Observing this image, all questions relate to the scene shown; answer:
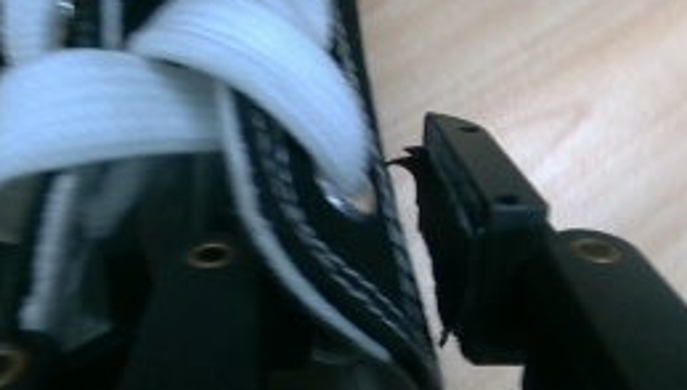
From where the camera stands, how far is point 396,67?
138mm

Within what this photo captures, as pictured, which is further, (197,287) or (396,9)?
(396,9)

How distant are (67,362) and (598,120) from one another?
133 mm

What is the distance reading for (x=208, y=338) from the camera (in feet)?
0.205

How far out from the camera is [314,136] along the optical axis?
81 millimetres

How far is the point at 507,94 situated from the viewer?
0.143 meters

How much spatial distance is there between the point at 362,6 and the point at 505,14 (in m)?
0.037

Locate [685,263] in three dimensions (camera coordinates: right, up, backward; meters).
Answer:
(0.089, -0.018, -0.152)

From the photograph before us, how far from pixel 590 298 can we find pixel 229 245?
46 millimetres

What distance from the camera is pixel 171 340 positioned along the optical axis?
6.2cm

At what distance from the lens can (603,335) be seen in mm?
62

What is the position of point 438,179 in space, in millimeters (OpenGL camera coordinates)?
(15, 3, -93)

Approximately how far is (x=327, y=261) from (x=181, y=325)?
0.024 m

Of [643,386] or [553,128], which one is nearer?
[643,386]

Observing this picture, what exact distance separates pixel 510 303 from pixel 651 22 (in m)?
0.108

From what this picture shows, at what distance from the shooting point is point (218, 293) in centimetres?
7.0

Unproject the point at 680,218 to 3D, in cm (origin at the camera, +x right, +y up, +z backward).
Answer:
(8.8, -0.6, -15.2)

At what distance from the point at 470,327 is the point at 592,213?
80 millimetres

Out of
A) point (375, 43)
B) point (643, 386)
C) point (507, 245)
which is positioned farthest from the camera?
point (375, 43)

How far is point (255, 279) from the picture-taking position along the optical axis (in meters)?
0.073

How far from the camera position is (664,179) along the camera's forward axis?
15.1 centimetres

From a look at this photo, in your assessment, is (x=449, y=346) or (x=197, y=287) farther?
(x=449, y=346)

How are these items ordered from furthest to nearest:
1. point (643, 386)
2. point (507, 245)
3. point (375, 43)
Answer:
point (375, 43) → point (507, 245) → point (643, 386)
